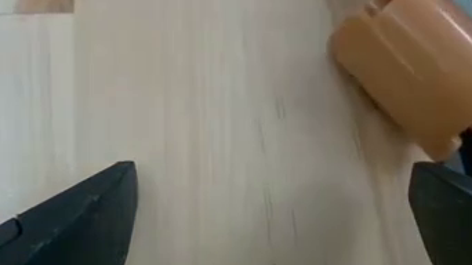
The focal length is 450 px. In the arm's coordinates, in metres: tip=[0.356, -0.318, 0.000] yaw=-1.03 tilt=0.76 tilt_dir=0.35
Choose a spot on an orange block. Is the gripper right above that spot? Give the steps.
Orange block: pixel (427, 61)
Spot straight below the gripper: (275, 189)
Gap right in the image ≈ 0.035 m
Gap up in the image ≈ 0.029 m
Image right, in the arm's axes = (cos(yaw), sin(yaw)) = (cos(-1.03), sin(-1.03)) = (0.515, -0.857)
Image up, in the arm's axes = (-sin(yaw), cos(yaw)) = (0.857, 0.515)
Move = gap right * image right + gap up * image up = 0.035 * (0.515, -0.857) + 0.029 * (0.857, 0.515) = (0.043, -0.015) m
New position = tip + move = (0.356, -0.318) + (0.043, -0.015) = (0.399, -0.333) m
Distance to move = sqrt(0.043^2 + (-0.015)^2) = 0.046 m
Lined up (within 0.02 m)? 0.046 >= 0.02, so no
